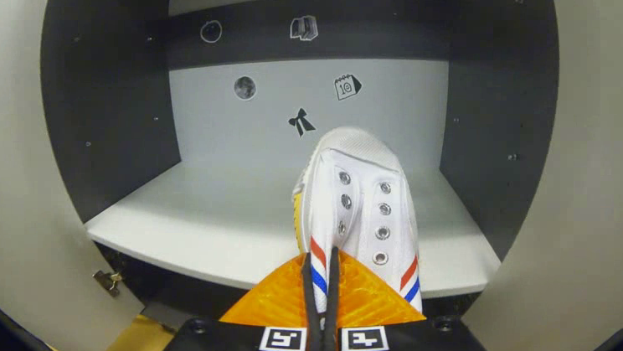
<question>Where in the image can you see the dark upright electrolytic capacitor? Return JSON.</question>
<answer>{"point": null}</answer>
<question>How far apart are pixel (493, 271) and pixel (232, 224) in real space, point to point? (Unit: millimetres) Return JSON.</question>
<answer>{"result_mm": 297}</answer>
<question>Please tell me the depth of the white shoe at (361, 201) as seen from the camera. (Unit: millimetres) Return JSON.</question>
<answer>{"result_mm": 166}</answer>
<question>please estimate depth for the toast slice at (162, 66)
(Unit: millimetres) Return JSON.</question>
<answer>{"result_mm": null}</answer>
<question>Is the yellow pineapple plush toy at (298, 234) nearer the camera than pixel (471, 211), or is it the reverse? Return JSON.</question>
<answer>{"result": null}</answer>
